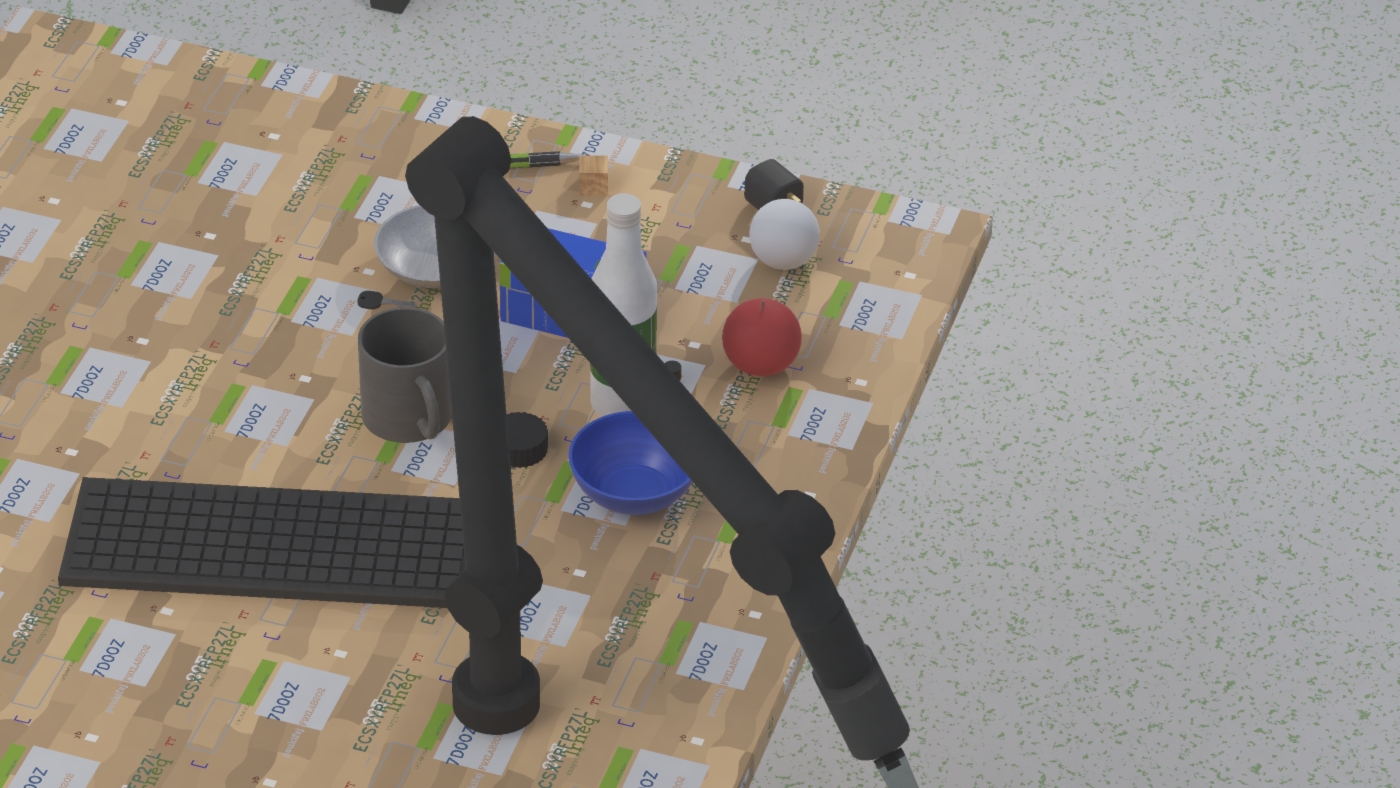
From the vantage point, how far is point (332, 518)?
4089 mm

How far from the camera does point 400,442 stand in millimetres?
4190

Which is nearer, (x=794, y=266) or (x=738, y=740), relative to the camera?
(x=738, y=740)

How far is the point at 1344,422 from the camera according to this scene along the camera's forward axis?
5189 mm

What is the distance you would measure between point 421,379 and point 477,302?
0.516 metres

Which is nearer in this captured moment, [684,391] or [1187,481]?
[684,391]

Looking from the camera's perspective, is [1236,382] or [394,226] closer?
[394,226]

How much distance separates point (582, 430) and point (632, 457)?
0.189ft

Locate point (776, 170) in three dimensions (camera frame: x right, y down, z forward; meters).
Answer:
(0.073, -0.214, 4.423)

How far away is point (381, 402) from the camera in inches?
163.96

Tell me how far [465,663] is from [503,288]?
48.6 cm

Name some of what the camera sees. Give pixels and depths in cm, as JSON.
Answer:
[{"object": "plug", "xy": [771, 184], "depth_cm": 440.9}, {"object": "key", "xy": [378, 300], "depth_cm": 433.4}]

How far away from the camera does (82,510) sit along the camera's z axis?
4.097m

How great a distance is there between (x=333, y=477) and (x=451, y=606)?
0.349 m

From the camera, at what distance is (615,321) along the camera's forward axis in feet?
11.614

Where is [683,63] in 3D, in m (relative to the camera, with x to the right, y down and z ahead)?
(-0.020, -0.405, 5.666)

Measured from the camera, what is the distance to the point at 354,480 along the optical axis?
4152 mm

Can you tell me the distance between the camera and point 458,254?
359.6cm
